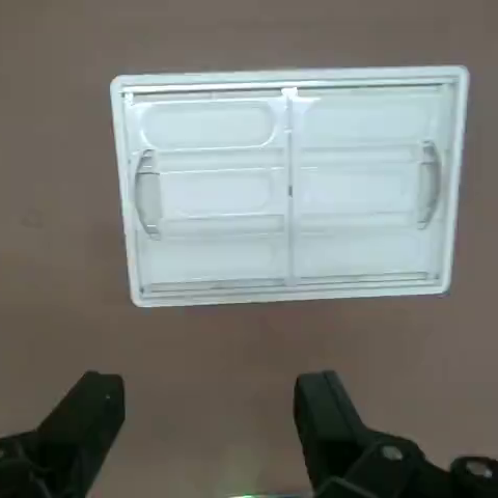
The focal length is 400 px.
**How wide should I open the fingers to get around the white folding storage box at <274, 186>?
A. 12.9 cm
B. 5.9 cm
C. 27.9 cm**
C.

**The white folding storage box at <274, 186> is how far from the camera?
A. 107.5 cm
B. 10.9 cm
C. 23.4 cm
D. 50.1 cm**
D.

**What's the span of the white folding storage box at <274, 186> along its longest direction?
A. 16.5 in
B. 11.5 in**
A.

